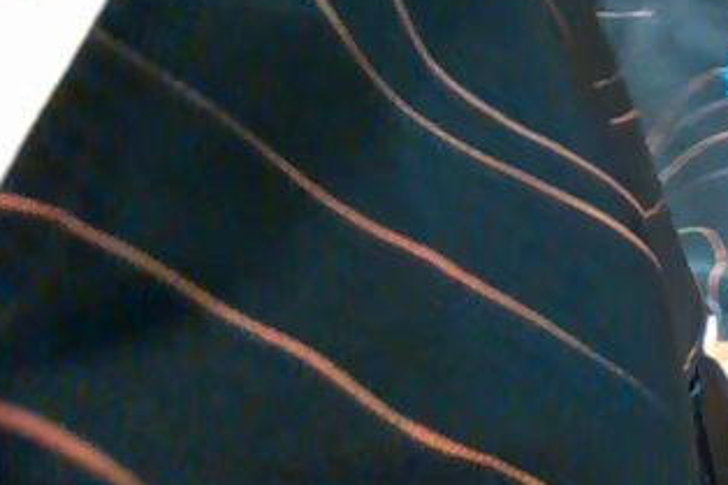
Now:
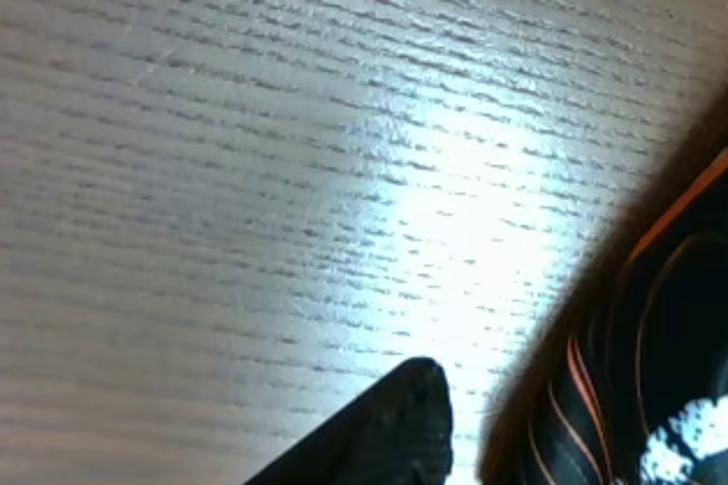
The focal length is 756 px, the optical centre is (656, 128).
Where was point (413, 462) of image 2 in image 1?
on the gripper
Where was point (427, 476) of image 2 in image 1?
on the gripper
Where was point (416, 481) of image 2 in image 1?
on the gripper
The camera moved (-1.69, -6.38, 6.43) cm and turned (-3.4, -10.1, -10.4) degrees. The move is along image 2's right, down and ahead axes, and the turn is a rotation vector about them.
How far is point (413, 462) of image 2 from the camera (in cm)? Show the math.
Match in image 1: it moves with the camera, so can't triangulate
Depth by eye ≈ 8.2 cm
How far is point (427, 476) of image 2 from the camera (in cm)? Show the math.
Match in image 1: it moves with the camera, so can't triangulate
Depth by eye ≈ 8.7 cm
